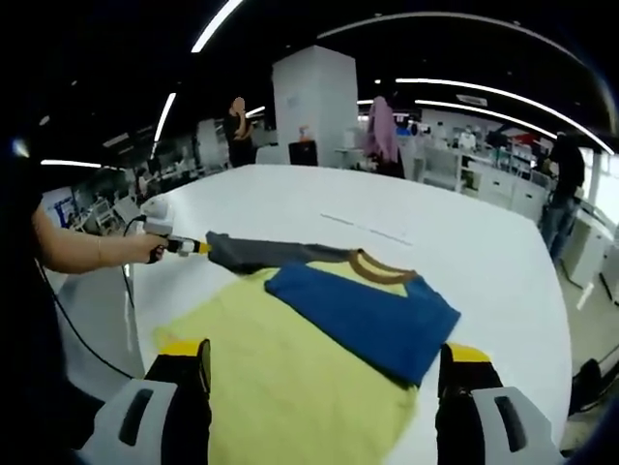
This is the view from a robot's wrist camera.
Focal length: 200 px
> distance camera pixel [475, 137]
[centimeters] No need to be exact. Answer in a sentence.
From the viewpoint of this photo, pixel [475, 137] is 390 centimeters away.
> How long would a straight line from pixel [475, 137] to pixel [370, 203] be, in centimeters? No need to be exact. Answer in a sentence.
In the real scene, pixel [475, 137] and pixel [370, 203] are separated by 607 centimeters, point to point.
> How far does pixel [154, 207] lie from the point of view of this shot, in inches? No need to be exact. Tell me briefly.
Along the camera's viewing axis, pixel [154, 207] is 12 inches out.
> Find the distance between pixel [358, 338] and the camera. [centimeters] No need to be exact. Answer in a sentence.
From where the picture was taken, pixel [358, 338] is about 25 centimeters away.
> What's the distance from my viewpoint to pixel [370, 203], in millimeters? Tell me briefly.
The camera is separated from pixel [370, 203] by 677 millimeters.
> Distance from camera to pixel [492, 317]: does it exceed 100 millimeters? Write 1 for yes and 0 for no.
1
